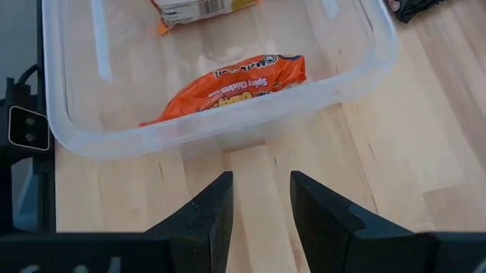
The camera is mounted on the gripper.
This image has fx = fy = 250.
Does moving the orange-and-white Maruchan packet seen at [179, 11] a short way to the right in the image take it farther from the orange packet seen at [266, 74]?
no
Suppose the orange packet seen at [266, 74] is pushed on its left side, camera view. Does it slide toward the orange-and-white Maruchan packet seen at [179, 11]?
no
